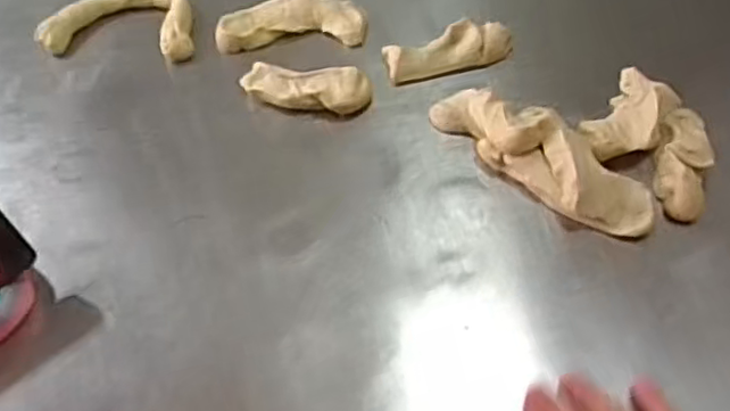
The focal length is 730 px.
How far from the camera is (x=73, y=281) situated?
1.961ft

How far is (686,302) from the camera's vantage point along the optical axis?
56.5 cm

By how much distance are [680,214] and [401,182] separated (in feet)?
0.768

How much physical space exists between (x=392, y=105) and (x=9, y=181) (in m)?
0.343

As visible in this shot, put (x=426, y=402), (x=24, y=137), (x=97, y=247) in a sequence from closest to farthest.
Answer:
(x=426, y=402) → (x=97, y=247) → (x=24, y=137)

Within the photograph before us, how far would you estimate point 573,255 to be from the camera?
0.582 meters

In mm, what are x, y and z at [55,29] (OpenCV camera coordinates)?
(-306, -175, 741)

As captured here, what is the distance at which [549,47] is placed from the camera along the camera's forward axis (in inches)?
107.57

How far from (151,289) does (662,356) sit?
398 millimetres

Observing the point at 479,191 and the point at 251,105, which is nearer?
the point at 479,191

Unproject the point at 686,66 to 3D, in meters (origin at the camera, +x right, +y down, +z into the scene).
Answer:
(1.065, -0.460, 2.331)

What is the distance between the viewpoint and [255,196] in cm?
63.6

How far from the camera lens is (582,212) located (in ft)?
1.908

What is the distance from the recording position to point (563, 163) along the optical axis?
0.584m

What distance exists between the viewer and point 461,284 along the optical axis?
1.887 feet

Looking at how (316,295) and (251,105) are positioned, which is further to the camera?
(251,105)

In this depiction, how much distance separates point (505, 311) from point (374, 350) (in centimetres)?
10.4

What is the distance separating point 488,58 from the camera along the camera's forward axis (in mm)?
691

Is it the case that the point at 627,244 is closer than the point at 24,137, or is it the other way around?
the point at 627,244

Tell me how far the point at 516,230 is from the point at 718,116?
2.082 m

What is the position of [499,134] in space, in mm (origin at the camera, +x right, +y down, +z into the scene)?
(113, -59, 602)

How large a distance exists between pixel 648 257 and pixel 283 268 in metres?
0.294

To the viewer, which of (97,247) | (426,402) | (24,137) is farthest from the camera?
(24,137)
